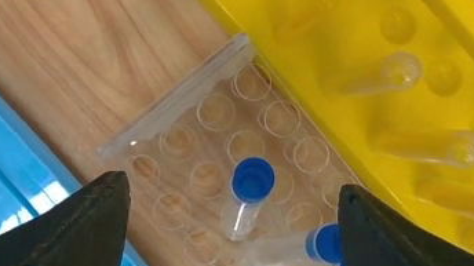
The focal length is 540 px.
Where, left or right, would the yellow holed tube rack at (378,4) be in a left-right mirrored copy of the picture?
left
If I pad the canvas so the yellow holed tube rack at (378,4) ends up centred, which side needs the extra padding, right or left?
right
